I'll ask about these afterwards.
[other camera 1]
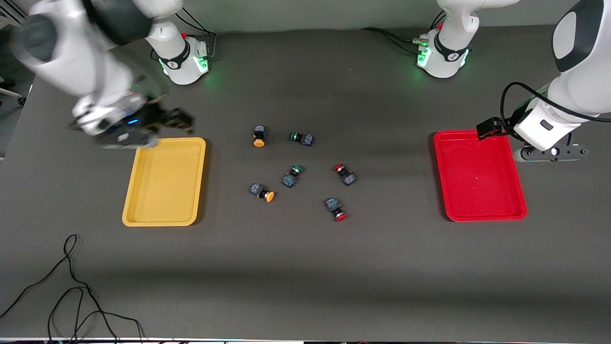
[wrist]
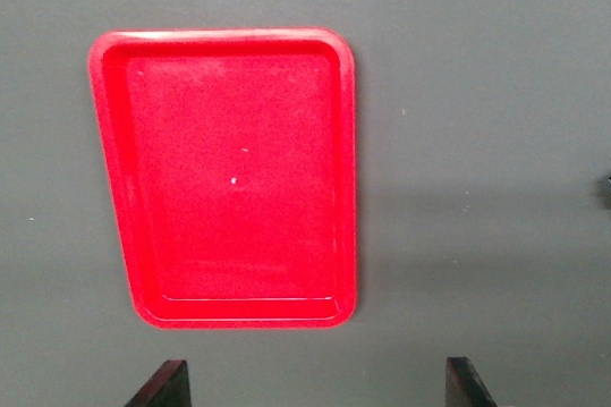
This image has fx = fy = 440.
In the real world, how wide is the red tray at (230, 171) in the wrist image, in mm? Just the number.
266

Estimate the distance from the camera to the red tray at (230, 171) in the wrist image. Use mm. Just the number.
494

